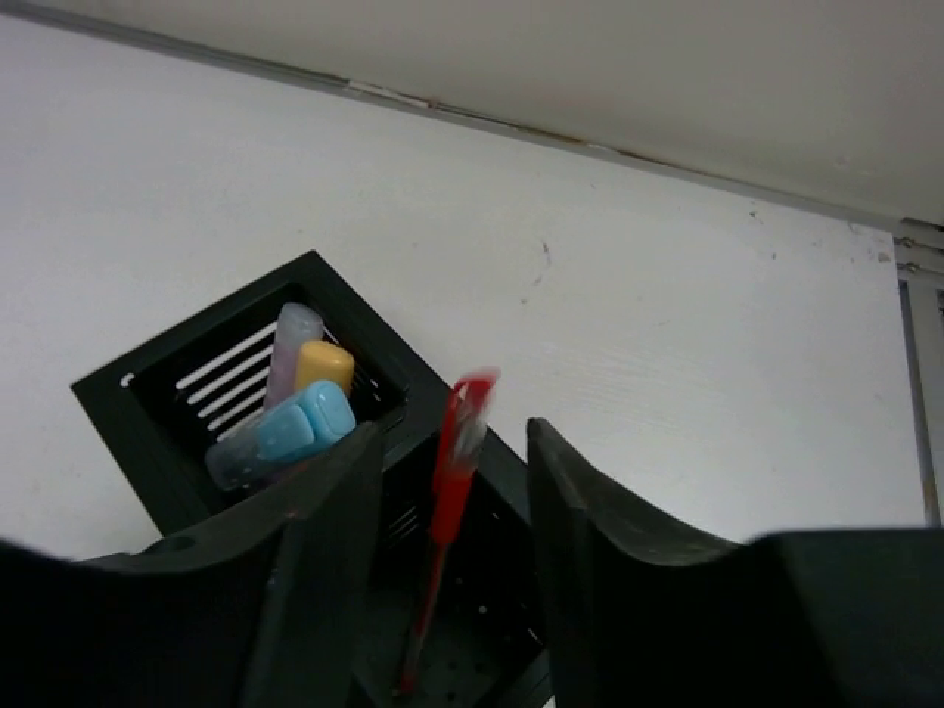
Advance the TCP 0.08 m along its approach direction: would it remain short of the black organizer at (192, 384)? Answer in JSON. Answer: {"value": false}
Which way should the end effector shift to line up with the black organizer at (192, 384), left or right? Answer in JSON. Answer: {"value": "left"}
